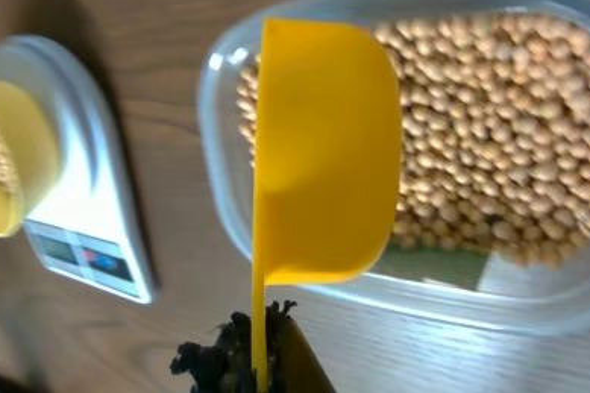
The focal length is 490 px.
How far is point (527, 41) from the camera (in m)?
0.167
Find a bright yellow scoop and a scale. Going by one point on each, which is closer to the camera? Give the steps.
Bright yellow scoop: at (328, 128), depth ≈ 9.7 cm
Scale: at (82, 228), depth ≈ 41.0 cm
Depths: 9.7 < 41.0
Answer: bright yellow scoop
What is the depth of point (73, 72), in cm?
34.8
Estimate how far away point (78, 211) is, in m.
0.398
